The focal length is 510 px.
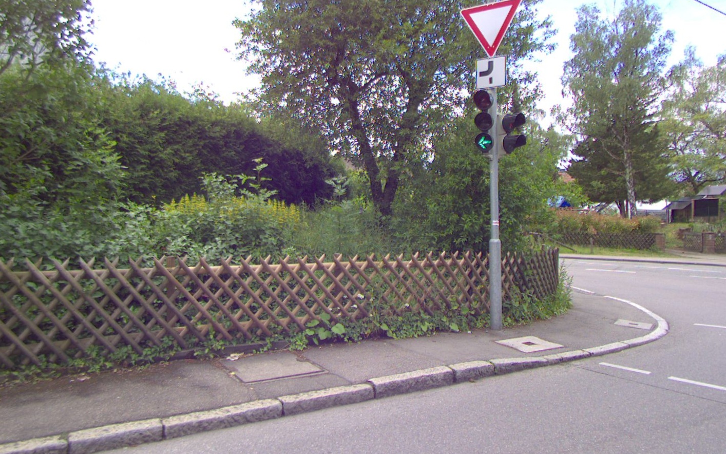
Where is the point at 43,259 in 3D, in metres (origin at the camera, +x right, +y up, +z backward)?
(-3.32, -0.33, -4.98)

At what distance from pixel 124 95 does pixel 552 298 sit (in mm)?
8618

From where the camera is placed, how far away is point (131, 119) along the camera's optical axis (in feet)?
27.8

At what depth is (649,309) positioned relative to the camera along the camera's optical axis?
10.1 m

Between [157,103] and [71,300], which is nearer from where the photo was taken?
[71,300]

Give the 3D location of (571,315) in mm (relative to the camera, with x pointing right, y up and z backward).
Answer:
(3356, -1378, -8595)

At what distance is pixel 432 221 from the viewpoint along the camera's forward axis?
27.9 feet

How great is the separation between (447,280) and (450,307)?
24.0 inches

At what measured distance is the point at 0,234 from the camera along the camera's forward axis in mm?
4827

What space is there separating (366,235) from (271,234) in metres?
1.73

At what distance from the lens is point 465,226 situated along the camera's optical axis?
8.21 m

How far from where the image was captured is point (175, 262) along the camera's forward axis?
5.06 m

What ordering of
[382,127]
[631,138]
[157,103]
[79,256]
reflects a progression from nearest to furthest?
[79,256]
[157,103]
[382,127]
[631,138]

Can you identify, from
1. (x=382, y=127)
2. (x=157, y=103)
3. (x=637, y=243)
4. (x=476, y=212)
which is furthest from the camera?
(x=637, y=243)

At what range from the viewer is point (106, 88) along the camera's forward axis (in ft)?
29.3

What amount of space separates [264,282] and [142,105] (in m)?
4.63

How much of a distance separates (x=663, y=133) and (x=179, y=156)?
4707 cm

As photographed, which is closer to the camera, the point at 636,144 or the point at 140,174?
the point at 140,174

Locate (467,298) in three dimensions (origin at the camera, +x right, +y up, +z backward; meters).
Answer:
(1.49, -0.98, -7.47)

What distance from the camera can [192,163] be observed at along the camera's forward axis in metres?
9.59

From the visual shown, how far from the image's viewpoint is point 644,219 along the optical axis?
3186cm

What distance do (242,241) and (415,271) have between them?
2.62 metres

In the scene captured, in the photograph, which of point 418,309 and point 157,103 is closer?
point 418,309
